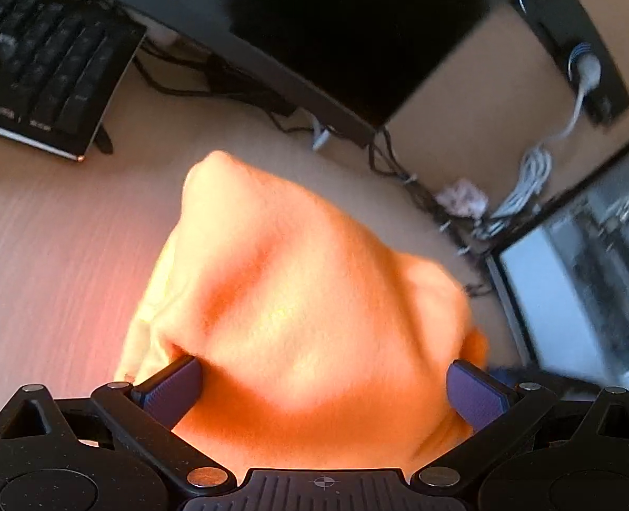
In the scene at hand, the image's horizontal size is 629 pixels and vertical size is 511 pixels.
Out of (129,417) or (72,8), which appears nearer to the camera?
(129,417)

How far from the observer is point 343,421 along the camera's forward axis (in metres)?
0.13

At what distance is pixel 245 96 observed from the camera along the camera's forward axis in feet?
1.26

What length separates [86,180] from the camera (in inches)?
8.39

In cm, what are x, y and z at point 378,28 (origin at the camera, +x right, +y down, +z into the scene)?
(4.1, -15.1, 22.4)

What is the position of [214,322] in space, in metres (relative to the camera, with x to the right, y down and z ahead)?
(-0.036, 0.024, 0.134)

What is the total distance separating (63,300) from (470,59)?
18.67 inches

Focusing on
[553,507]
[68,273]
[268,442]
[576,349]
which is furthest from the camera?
[576,349]

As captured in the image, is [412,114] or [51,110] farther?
[412,114]

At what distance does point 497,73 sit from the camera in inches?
16.41

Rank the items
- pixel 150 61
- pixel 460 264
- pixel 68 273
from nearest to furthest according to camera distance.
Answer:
pixel 68 273 → pixel 150 61 → pixel 460 264

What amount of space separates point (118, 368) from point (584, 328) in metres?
0.52

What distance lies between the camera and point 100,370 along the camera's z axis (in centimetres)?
16.1

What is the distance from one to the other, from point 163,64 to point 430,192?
1.332 ft

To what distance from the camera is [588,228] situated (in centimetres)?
46.6

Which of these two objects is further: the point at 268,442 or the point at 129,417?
the point at 268,442

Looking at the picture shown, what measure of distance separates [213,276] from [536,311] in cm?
49.7

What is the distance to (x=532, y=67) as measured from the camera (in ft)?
1.33

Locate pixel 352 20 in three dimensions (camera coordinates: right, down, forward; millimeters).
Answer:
(24, -154, 220)

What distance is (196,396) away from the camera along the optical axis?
12.4cm

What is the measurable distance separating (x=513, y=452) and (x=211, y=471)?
0.06 m

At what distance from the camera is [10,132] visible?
0.572 feet

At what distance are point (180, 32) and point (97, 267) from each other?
158mm
